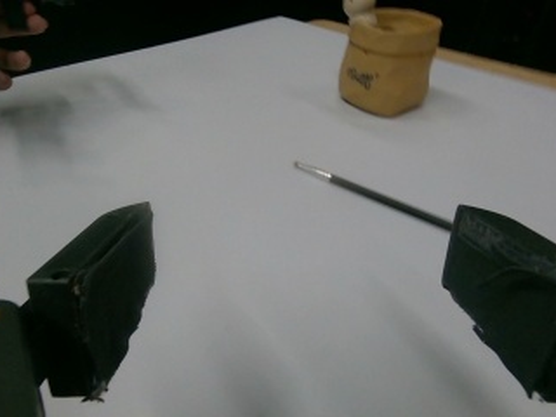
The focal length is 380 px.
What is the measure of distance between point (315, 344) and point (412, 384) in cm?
4.5

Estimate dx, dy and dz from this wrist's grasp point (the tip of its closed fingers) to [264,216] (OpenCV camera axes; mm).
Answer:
(-13, -1, 143)

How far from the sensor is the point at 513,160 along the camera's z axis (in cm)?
29.7

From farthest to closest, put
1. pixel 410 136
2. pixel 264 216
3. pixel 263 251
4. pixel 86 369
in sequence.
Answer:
pixel 410 136
pixel 264 216
pixel 263 251
pixel 86 369

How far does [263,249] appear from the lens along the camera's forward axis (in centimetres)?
23.1

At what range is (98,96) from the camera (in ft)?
1.42

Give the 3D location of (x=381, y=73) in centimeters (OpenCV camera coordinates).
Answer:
(9.1, -11.9, 33.7)

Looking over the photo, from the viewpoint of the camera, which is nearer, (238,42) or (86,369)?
(86,369)

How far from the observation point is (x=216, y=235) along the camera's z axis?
0.24 meters

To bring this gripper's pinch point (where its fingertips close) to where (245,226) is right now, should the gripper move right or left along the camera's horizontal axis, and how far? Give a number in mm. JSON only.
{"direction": "left", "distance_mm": 25}

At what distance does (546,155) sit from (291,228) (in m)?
0.21

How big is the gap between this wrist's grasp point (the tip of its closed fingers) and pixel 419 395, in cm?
10.4

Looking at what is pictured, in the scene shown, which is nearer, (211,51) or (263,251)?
(263,251)

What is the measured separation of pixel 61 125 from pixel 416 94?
1.150 ft

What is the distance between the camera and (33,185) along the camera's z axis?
0.968ft

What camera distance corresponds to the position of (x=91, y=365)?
66 mm

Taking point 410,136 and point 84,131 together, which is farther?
point 84,131

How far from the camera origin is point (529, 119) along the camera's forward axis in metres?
0.35

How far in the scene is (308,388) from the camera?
0.17 m

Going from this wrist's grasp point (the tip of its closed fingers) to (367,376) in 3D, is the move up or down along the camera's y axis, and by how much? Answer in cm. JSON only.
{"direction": "down", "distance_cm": 6.8}

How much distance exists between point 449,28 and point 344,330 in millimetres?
1778

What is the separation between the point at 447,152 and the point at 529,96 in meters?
0.15

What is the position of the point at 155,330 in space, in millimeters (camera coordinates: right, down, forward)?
(-62, 62, 189)

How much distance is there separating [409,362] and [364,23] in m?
0.28

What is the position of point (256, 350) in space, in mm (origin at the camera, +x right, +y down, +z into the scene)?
(-11, 68, 180)

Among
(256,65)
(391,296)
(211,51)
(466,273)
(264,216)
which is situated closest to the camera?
(466,273)

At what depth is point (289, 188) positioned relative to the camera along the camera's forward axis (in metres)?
0.28
